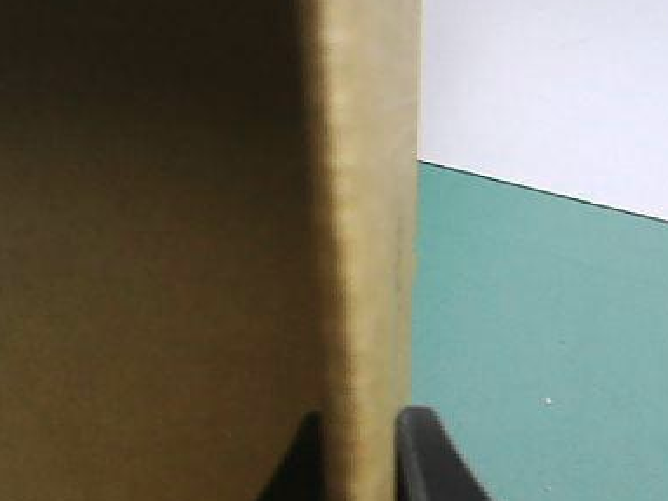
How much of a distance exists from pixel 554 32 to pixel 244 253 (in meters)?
0.556

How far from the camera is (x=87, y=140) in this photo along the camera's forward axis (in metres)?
0.186

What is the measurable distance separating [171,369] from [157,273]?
21mm

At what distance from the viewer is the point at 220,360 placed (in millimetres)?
186

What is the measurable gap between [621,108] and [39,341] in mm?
539

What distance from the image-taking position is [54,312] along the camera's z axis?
19.0 cm

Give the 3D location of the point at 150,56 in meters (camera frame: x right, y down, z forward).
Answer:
(-0.039, -0.041, 0.184)

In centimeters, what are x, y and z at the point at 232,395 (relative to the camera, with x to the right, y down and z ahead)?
(-2.2, 3.1, 18.6)

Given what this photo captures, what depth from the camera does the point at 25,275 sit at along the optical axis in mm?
190

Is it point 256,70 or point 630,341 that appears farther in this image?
point 630,341

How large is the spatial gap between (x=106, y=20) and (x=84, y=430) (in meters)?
0.089

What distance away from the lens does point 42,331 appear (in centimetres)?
19.0

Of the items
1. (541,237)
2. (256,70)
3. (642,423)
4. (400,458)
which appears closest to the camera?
(400,458)

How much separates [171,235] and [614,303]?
41.3cm

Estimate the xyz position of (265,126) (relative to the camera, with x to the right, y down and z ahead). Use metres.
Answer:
(-0.015, -0.026, 0.182)

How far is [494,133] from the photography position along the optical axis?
624 millimetres

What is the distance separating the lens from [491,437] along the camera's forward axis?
0.484m

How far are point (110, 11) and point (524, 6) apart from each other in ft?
1.837

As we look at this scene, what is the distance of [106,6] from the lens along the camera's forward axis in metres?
0.184

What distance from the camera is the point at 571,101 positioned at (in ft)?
2.103

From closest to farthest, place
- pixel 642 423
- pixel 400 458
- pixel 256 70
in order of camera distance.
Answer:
1. pixel 400 458
2. pixel 256 70
3. pixel 642 423

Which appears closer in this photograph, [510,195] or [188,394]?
[188,394]

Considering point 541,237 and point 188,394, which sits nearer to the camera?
point 188,394
